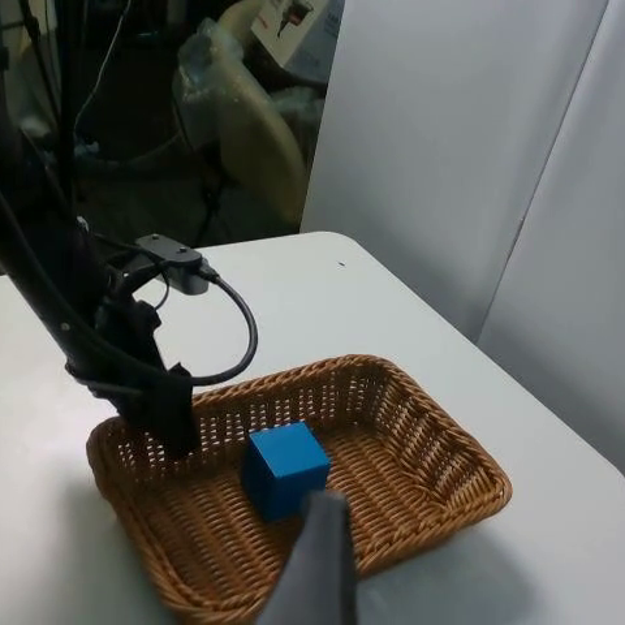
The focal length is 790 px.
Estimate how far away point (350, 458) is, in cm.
70.1
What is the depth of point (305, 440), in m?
0.627
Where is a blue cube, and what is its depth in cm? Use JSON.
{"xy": [288, 468], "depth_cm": 59.8}
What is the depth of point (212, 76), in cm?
212.9
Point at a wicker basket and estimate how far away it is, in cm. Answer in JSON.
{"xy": [388, 391], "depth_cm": 72.4}
